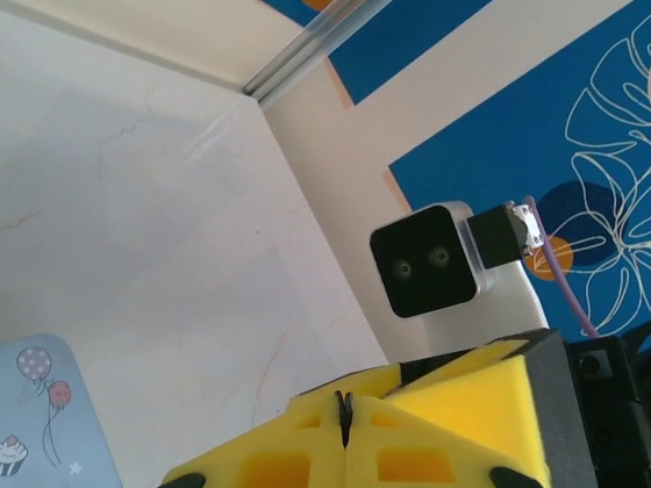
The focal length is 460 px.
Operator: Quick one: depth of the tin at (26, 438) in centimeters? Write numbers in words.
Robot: twenty-one centimetres
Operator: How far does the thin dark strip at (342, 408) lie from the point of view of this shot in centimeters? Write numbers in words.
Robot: eight centimetres
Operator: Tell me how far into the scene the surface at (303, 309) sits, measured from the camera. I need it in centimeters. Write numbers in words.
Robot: fifty-seven centimetres
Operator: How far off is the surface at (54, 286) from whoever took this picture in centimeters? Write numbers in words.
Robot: thirty-four centimetres
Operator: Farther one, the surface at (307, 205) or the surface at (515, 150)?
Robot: the surface at (307, 205)
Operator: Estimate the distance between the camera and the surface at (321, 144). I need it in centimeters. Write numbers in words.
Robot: seventy-six centimetres
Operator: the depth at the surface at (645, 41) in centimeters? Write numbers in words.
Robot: fifty-four centimetres
